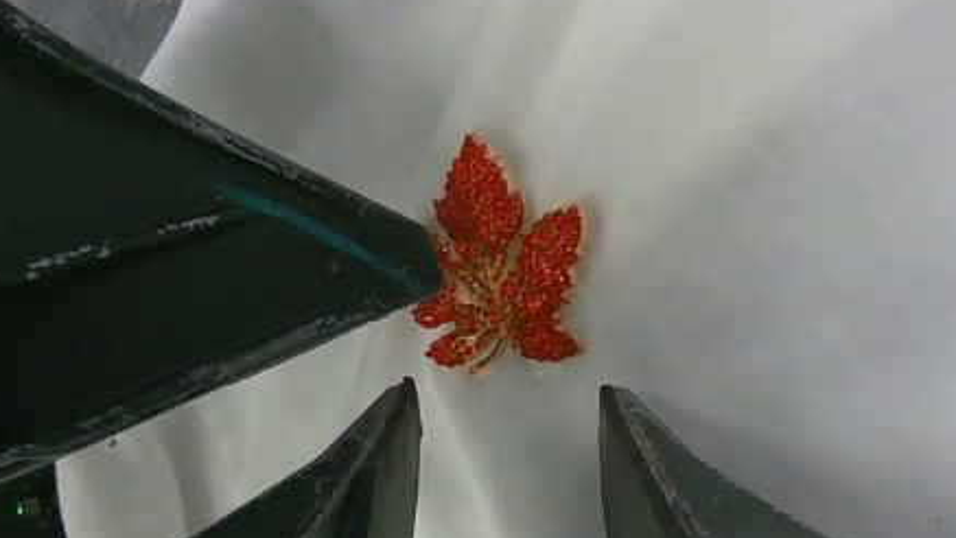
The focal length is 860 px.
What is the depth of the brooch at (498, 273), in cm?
16.8
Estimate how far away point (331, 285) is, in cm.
14.8
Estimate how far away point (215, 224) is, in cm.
13.8
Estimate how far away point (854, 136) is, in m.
0.132
